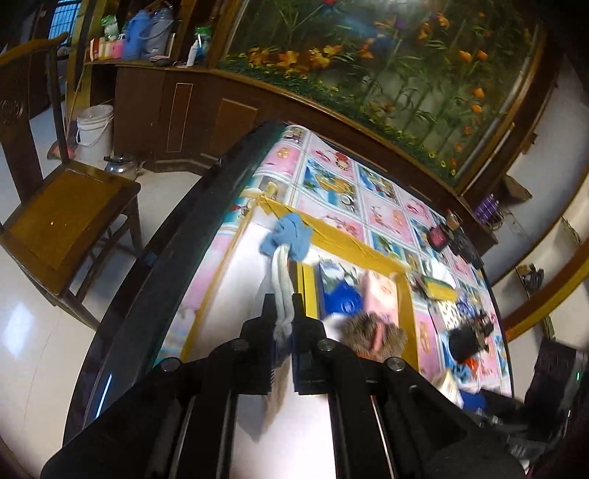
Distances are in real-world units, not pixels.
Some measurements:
pixel (215, 172) ↔ pixel (255, 303) distance: 22.0cm
distance pixel (241, 209) to pixel (108, 312): 20.0cm
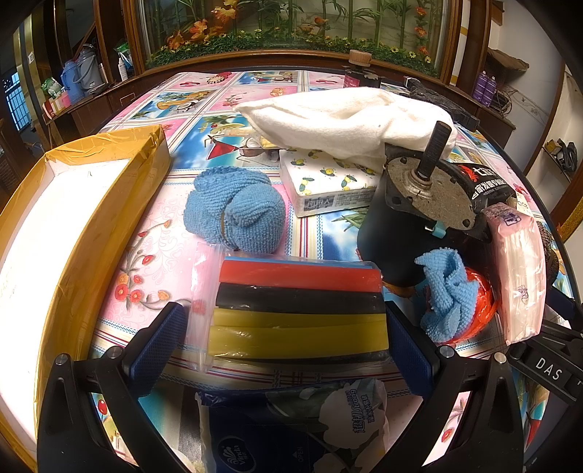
pixel (253, 72) ↔ pixel (160, 384) distance: 57.2cm
distance pixel (165, 355) to pixel (188, 372): 2.0cm
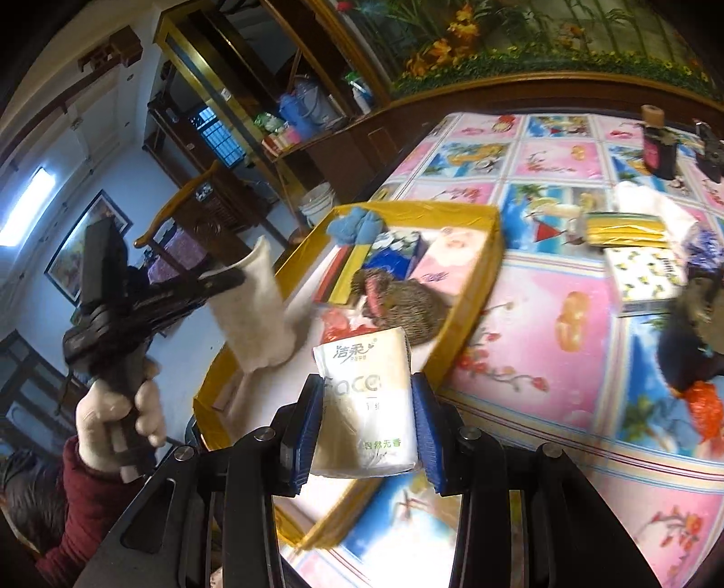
pixel (277, 338) ↔ pixel (537, 455) distance: 27.1cm
distance pixel (516, 264) to pixel (458, 79): 122.0cm
